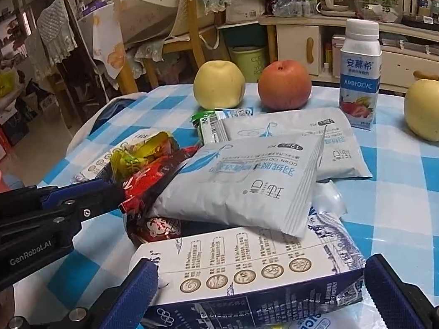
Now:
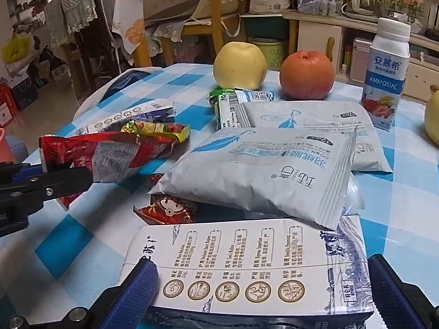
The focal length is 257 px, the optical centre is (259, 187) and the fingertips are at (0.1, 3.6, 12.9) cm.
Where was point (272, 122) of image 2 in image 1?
[249, 136]
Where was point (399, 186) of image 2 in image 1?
[383, 184]
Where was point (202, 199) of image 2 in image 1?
[189, 217]
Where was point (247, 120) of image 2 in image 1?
[226, 137]
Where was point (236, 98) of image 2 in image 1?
[216, 119]
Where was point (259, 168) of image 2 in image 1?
[233, 185]
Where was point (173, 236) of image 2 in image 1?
[177, 248]
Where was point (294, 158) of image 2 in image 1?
[264, 171]
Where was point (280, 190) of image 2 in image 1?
[250, 204]
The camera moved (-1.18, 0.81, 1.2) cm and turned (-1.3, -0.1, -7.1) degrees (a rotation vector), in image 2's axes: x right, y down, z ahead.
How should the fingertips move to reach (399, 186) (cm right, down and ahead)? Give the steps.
Match in image 1: (383, 184)
Lens distortion: too large to triangulate
Depth by eye ≈ 21.8 cm
Right of the camera ≈ 13.2 cm
Down from the camera ≈ -0.1 cm
From the fingertips = (right, down, depth) - fingertips = (13.2, -0.1, 21.8) - (0.1, 3.6, 12.9) = (13.1, -3.7, 8.9) cm
Would closing now pinch that exact spot? no
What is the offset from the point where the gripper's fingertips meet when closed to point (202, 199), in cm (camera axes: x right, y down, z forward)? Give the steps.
Match in image 1: (189, 217)
Lens distortion: too large to triangulate
Depth by eye ≈ 16.6 cm
Right of the camera = (x - centre x) · depth / focal length = (202 - 259) · 16.6 / 257 = -3.7 cm
Down from the camera = (y - centre y) · depth / focal length = (199 - 187) · 16.6 / 257 = 0.8 cm
From the fingertips = (right, down, depth) - fingertips = (-3.7, 0.8, 16.6) - (0.1, 3.6, 12.9) = (-3.8, -2.8, 3.7) cm
Would closing now pinch that exact spot? no
